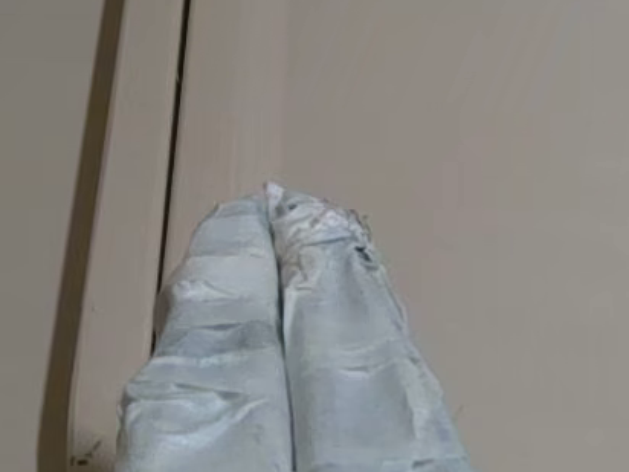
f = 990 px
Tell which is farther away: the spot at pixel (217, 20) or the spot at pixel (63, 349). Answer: The spot at pixel (217, 20)
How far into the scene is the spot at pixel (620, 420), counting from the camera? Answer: 234 mm
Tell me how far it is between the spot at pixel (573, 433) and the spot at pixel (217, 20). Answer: 151 mm
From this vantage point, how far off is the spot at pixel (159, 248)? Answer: 243 mm
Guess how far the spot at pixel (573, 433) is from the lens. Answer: 231 mm
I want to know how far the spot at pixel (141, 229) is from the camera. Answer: 247 mm
